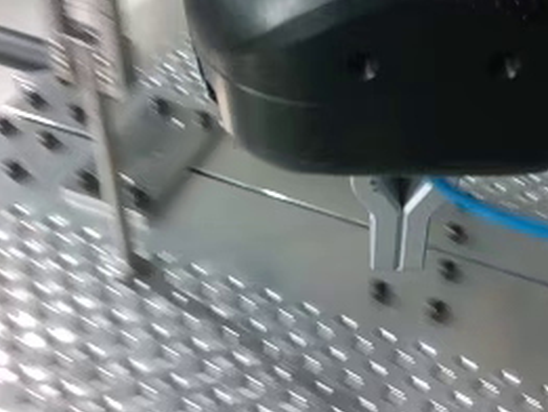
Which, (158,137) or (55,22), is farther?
(158,137)

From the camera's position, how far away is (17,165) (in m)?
0.381

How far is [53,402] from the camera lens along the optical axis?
0.907ft

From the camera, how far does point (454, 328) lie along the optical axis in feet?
1.020

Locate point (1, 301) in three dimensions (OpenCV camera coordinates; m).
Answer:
(-0.126, 0.044, 0.314)

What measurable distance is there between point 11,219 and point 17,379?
3.90 inches

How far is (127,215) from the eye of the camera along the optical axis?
30.7cm

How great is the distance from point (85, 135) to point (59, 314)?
136 millimetres

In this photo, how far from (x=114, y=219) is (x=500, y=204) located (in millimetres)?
225

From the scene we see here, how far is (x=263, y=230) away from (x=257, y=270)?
29mm

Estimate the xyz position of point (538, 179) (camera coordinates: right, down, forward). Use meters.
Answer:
(0.172, -0.017, 0.401)

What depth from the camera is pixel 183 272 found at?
0.330m

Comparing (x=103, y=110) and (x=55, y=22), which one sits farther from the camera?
(x=103, y=110)

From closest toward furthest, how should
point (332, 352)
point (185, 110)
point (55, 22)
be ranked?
point (55, 22) → point (332, 352) → point (185, 110)

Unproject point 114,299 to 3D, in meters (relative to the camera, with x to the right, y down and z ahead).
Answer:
(-0.076, 0.045, 0.316)

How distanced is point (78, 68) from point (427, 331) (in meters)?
0.195

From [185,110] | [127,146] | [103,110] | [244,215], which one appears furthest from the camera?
[185,110]

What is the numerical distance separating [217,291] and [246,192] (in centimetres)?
7.5

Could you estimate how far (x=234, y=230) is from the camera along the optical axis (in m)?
0.354

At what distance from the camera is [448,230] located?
35.9 cm

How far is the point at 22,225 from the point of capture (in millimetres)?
349

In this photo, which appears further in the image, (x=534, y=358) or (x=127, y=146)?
(x=127, y=146)

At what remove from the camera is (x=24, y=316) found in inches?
12.13
